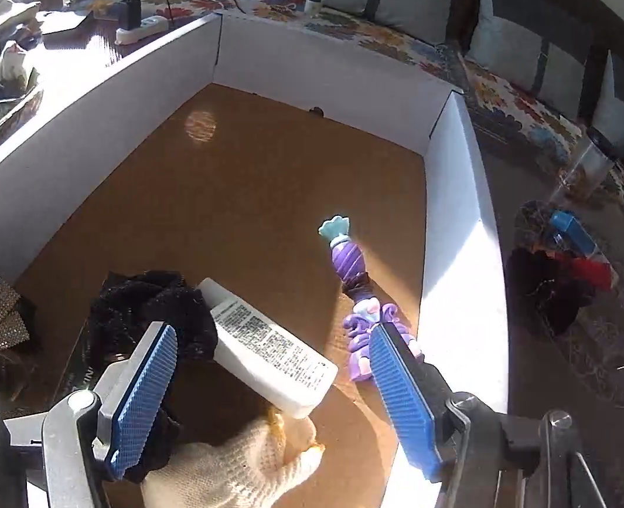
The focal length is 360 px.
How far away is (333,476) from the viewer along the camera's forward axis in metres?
0.19

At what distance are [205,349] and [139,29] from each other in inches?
28.52

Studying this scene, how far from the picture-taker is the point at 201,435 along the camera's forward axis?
0.19 metres

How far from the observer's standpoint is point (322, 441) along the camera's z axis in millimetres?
204

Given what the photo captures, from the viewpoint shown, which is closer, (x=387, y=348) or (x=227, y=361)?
(x=387, y=348)

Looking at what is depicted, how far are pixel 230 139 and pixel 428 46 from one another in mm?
1046

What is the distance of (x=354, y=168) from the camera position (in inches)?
14.66

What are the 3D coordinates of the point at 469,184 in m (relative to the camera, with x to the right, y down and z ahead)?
(0.123, -0.052, 0.258)

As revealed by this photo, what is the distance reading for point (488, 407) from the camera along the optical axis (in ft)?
0.25

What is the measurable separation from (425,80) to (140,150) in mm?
316

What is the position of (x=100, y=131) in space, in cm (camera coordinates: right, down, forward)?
(-16.8, -9.8, 24.2)

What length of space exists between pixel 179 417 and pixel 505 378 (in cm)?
18.0

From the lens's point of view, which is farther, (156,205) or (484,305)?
(156,205)

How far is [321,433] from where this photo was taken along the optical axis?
0.21 m

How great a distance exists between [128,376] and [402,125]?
1.331ft

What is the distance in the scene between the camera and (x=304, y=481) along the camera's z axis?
0.608 ft

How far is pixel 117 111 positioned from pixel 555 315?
1.511 feet

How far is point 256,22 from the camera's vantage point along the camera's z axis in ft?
1.17

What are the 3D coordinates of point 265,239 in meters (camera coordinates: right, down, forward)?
(-0.037, -0.011, 0.288)

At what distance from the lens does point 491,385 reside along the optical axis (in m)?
0.15

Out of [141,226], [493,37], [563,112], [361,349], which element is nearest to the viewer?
[361,349]

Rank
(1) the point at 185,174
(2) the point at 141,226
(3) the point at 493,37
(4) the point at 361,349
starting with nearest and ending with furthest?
(4) the point at 361,349
(2) the point at 141,226
(1) the point at 185,174
(3) the point at 493,37

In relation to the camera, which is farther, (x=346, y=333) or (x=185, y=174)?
(x=185, y=174)
